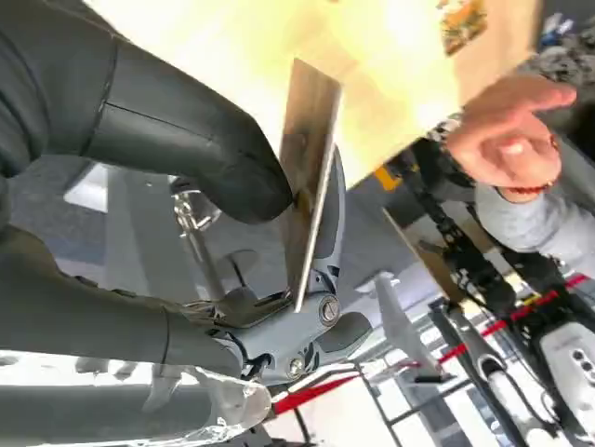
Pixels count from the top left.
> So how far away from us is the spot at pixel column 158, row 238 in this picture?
1.20 meters
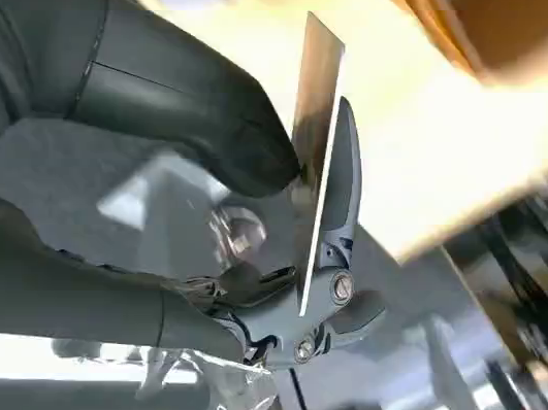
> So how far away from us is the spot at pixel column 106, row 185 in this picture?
1.38 meters
